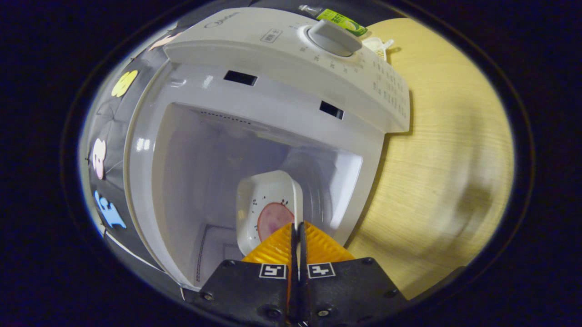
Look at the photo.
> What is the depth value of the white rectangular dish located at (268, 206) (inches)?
7.6 inches
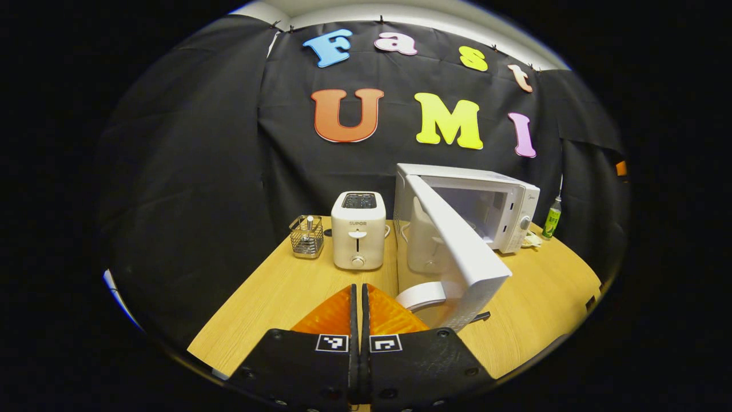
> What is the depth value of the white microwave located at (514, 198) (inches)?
15.2 inches
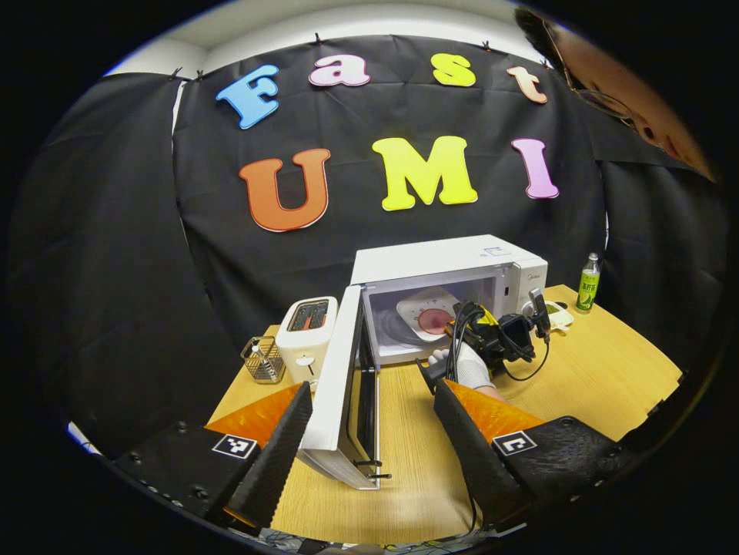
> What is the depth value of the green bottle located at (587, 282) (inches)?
20.4 inches
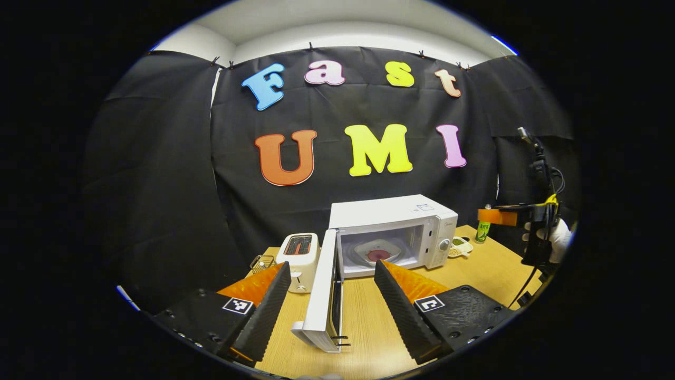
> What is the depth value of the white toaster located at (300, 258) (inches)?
17.4 inches
